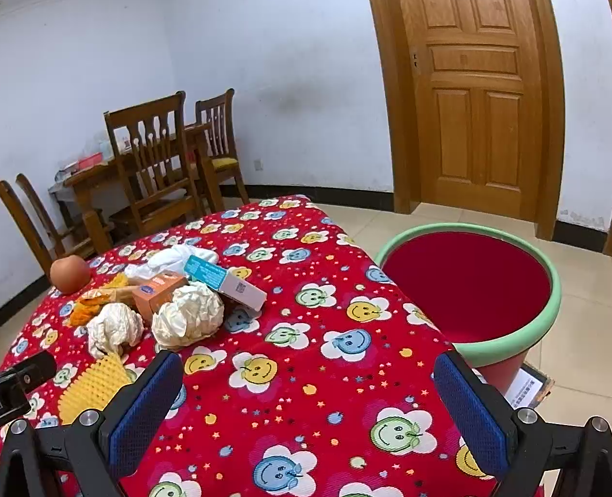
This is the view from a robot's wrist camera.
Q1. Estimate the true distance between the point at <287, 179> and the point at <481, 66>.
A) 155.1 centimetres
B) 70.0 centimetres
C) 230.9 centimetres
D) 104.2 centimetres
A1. A) 155.1 centimetres

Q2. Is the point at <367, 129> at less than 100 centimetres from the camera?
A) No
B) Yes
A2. A) No

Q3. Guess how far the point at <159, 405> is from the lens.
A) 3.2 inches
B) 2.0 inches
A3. A) 3.2 inches

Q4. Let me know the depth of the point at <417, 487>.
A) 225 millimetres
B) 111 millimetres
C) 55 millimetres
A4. B) 111 millimetres

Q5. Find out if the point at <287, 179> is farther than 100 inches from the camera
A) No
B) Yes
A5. A) No

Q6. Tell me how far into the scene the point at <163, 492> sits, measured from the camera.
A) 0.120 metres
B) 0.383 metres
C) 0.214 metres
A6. A) 0.120 metres

